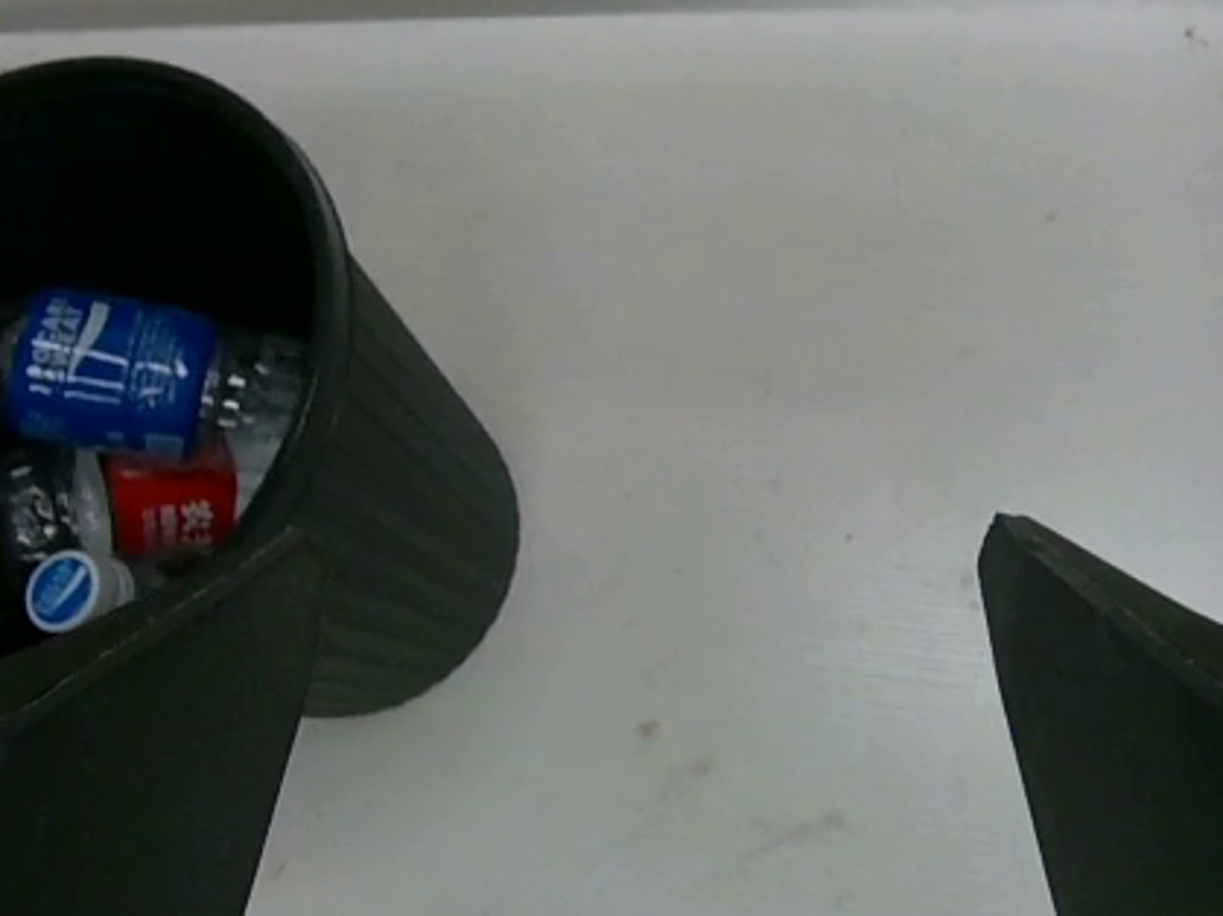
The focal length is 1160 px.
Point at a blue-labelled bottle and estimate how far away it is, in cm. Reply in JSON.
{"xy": [115, 374], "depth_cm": 44.1}
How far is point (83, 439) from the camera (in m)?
0.453
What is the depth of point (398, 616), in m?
0.485
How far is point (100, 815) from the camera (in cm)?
9.4
